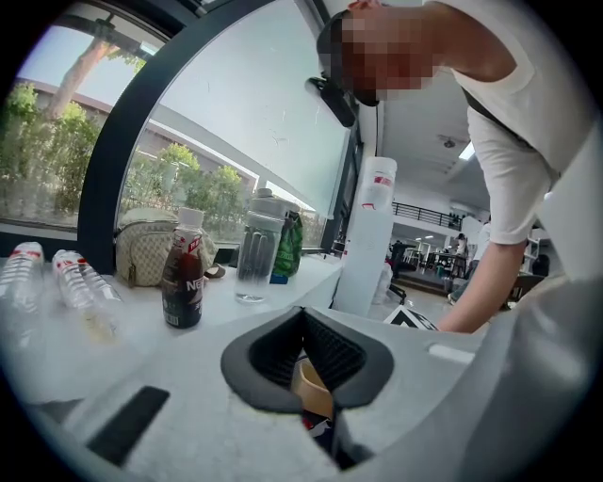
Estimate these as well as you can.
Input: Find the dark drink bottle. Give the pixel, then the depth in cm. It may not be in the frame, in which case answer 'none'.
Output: column 183, row 283, 14.3 centimeters
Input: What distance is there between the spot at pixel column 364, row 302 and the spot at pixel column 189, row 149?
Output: 137.0 centimeters.
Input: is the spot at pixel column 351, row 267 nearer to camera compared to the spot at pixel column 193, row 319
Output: No.
